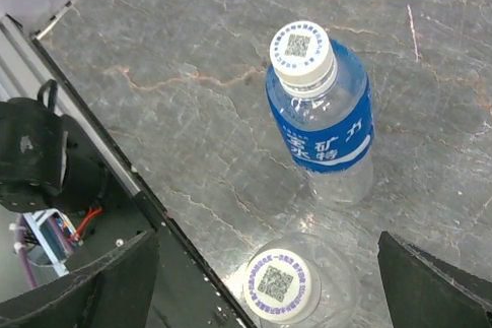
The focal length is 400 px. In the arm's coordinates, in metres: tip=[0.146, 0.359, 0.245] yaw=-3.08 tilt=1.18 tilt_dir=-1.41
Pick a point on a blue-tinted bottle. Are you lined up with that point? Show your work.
Blue-tinted bottle: at (319, 93)
Spot straight below the gripper: (279, 248)
Offset right in the image: about 0.017 m
Offset up in the image: about 0.082 m
Image right, in the arm's axes = (cos(yaw), sin(yaw)) = (cos(-3.08), sin(-3.08)) = (-0.998, -0.062)
Image up, in the arm's axes = (-sin(yaw), cos(yaw)) = (0.062, -0.998)
Move = offset right * image right + offset up * image up = 0.017 * (-0.998, -0.062) + 0.082 * (0.062, -0.998) = (-0.012, -0.083) m
Goal = tip + move = (0.146, 0.359) + (-0.012, -0.083) = (0.134, 0.276) m
Distance to move = sqrt((-0.012)^2 + (-0.083)^2) = 0.084 m
Lined up (within 0.02 m)? 0.084 >= 0.02, so no
